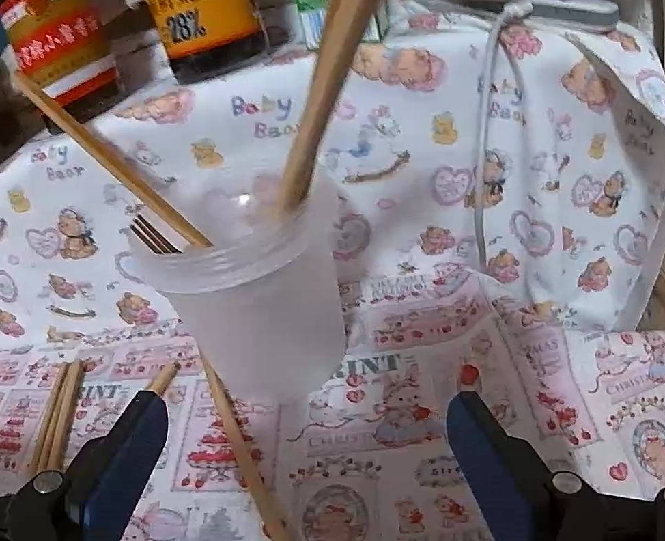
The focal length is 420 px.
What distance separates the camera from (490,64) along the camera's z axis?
0.641ft

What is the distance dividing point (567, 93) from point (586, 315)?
194mm

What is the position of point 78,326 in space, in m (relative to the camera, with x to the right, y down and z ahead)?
(-0.197, 0.043, 0.282)

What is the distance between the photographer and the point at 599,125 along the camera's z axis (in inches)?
8.46

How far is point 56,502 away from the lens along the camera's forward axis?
0.058 m

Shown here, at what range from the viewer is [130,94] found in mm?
244

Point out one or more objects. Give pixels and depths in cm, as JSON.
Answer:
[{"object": "cup", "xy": [261, 315], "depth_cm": 16.9}]

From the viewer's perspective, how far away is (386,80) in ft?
0.651

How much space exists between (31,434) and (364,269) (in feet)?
0.837

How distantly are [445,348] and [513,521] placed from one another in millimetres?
156

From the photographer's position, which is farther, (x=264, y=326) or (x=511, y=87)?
(x=511, y=87)

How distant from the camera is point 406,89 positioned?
20.2cm

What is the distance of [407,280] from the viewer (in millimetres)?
270

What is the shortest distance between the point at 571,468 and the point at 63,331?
1.150ft

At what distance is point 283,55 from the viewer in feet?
0.688

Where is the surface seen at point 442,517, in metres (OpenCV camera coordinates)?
(0.047, 0.100, 0.146)

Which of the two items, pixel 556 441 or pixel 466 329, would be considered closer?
pixel 556 441

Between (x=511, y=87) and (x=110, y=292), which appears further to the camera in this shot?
(x=110, y=292)
